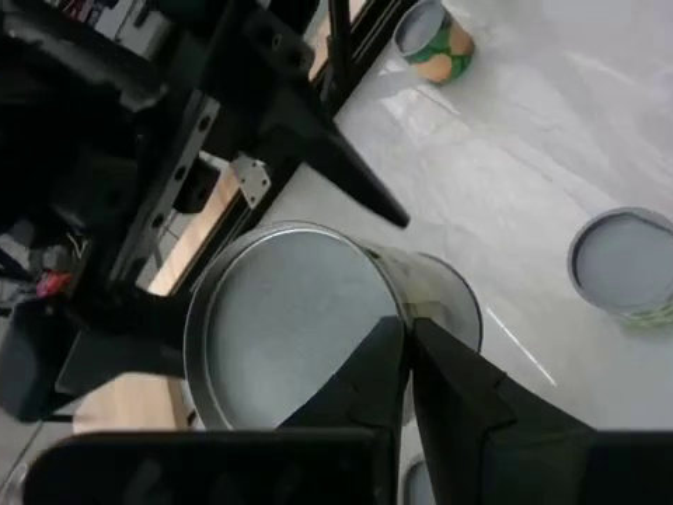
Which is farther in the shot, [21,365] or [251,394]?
[21,365]

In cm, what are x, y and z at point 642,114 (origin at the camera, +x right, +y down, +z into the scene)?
(22.7, -10.3, 32.1)

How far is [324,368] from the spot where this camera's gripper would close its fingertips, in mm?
22

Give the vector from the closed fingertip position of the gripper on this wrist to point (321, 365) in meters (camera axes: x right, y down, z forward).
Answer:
(-0.021, 0.007, 0.002)

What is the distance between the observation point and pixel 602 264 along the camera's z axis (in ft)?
0.86

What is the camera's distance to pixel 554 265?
1.105 ft

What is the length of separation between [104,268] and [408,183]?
354mm

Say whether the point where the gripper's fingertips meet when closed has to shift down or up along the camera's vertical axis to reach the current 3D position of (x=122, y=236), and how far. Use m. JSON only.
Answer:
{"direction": "up", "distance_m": 0.026}

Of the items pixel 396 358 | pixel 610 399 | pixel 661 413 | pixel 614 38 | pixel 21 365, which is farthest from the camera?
pixel 614 38

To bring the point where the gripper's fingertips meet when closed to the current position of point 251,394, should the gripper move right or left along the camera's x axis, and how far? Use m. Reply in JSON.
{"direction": "left", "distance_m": 0.039}

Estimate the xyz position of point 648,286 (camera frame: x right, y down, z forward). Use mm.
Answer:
(173, 19, 240)

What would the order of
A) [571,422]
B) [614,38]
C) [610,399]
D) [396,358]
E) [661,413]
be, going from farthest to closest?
1. [614,38]
2. [610,399]
3. [661,413]
4. [396,358]
5. [571,422]

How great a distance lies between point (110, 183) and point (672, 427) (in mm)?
319

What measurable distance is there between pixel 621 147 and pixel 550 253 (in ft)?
0.31

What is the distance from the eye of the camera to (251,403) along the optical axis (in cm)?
11.9

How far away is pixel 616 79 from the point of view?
344mm

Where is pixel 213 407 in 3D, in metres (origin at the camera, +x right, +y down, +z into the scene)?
(-0.032, 0.041, 0.122)

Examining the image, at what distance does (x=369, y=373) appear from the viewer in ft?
0.24

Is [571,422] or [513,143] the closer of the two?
[571,422]

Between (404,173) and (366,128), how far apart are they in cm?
10.1

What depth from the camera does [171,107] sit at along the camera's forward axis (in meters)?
0.15

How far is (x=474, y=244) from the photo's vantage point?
15.51 inches

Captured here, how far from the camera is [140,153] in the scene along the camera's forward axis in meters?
0.15

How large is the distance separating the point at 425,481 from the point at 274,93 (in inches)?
10.65

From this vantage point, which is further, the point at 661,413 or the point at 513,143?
the point at 513,143

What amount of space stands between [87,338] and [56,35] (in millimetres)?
91

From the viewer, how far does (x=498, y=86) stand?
42.6 cm
